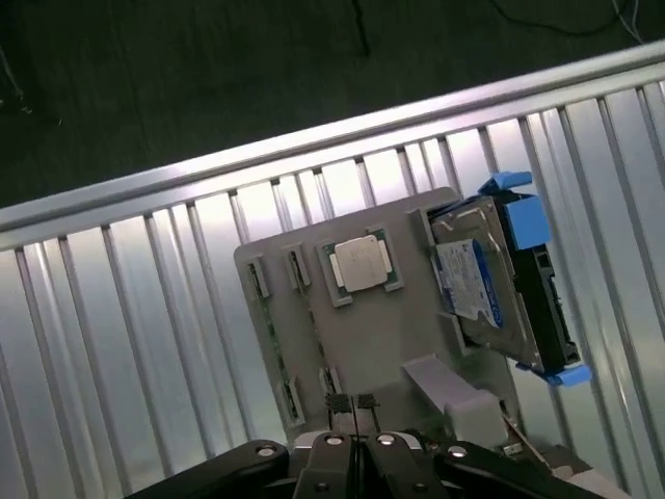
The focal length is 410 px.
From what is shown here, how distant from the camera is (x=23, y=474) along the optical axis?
359 millimetres

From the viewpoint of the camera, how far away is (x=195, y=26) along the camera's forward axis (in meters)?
1.222

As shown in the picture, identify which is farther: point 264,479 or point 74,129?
point 74,129

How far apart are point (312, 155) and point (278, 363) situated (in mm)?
189

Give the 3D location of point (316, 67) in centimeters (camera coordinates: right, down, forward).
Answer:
(-4.6, -56.2, 122.3)

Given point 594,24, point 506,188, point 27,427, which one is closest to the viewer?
point 506,188

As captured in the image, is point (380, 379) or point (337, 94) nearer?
point (380, 379)

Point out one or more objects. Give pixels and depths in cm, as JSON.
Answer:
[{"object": "ram", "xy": [272, 331], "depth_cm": 36.0}, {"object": "silver processor chip", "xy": [358, 263], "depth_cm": 35.2}]

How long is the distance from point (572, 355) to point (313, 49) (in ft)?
4.012

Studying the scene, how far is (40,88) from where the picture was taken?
119.6cm

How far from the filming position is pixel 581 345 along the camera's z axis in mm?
381

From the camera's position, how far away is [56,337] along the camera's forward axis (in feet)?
1.194

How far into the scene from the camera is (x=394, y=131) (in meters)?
0.382

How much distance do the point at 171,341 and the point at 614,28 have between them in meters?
1.577

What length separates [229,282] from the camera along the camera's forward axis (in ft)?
1.207

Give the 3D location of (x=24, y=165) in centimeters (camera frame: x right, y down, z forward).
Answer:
(-89.6, -25.8, 117.9)

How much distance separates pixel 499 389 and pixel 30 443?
423mm

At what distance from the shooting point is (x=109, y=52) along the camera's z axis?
121.1cm
